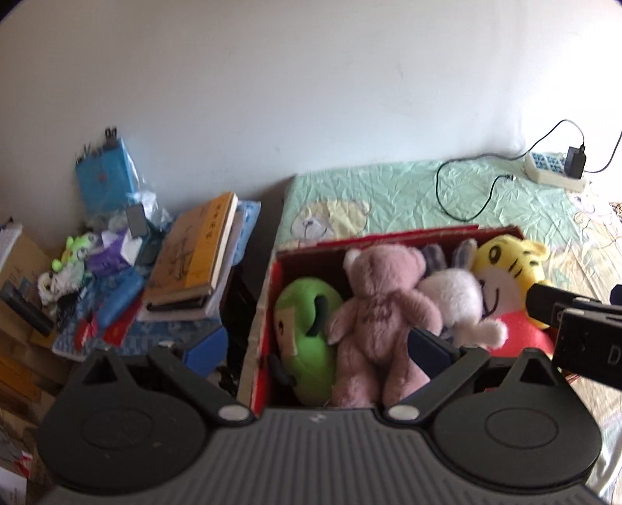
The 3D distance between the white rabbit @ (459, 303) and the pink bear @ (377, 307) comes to 0.07 m.
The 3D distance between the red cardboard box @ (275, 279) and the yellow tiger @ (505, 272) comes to 0.23 m.
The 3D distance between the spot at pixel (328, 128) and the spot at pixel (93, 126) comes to 0.65 m.
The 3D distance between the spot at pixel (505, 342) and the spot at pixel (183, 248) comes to 0.55 m.
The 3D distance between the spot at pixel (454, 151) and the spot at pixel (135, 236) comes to 0.79 m.
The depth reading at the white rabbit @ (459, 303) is 0.22 m.
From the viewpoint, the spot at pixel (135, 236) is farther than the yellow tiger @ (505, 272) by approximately 0.37 m.
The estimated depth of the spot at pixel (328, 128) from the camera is 0.59 m.
